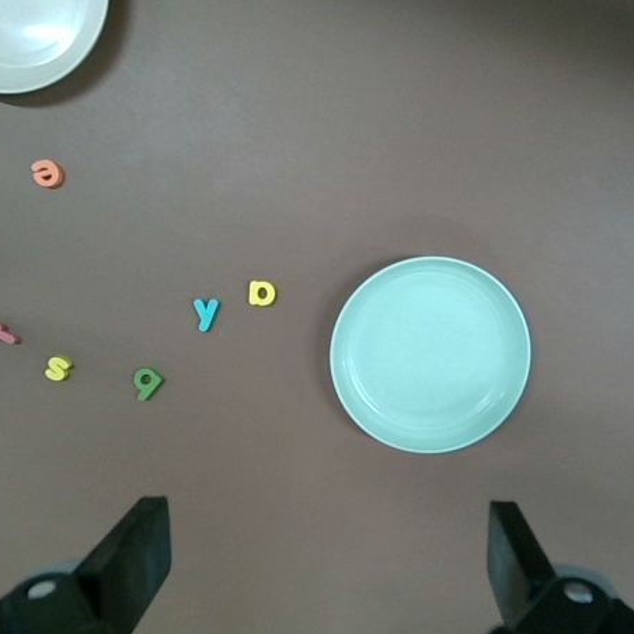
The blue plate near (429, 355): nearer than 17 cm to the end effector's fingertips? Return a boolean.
false
